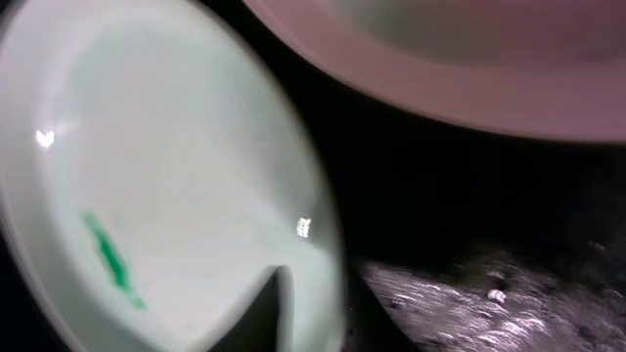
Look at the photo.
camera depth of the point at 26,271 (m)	0.17
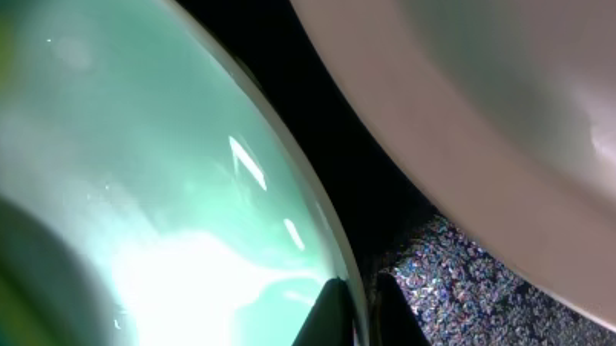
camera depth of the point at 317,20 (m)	0.07
